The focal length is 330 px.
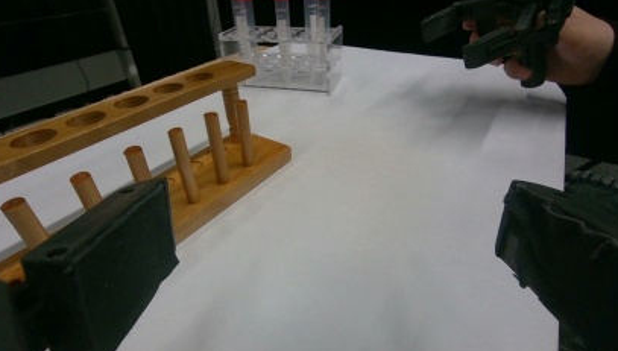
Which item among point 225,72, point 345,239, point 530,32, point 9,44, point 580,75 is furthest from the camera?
point 9,44

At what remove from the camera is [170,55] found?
2360mm

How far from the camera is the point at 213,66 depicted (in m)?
0.283

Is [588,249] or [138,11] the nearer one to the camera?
[588,249]

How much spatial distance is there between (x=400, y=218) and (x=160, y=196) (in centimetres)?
19.6

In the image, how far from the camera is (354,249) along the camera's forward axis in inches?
8.66

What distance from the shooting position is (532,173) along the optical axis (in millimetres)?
283

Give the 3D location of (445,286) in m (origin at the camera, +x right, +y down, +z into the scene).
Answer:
(0.080, 0.065, 0.194)

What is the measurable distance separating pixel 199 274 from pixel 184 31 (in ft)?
8.508

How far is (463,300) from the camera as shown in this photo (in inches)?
7.31

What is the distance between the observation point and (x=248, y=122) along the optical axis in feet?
0.850

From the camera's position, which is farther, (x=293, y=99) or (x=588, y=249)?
(x=293, y=99)

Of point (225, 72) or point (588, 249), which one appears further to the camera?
point (225, 72)

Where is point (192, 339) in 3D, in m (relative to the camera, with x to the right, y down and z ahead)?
(-0.062, 0.087, 0.171)

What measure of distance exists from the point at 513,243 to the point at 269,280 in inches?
5.91

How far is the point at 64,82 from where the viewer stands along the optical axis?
4.909 feet

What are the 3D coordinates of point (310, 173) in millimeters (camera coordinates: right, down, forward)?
(1, -1, 295)

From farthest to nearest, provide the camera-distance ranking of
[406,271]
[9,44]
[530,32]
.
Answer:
[9,44], [530,32], [406,271]

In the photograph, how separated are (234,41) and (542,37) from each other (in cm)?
34.8

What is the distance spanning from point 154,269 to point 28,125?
2305 mm

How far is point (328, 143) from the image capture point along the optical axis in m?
0.339

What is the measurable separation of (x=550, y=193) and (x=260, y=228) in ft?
0.628

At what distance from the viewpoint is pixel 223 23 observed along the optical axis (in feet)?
4.948
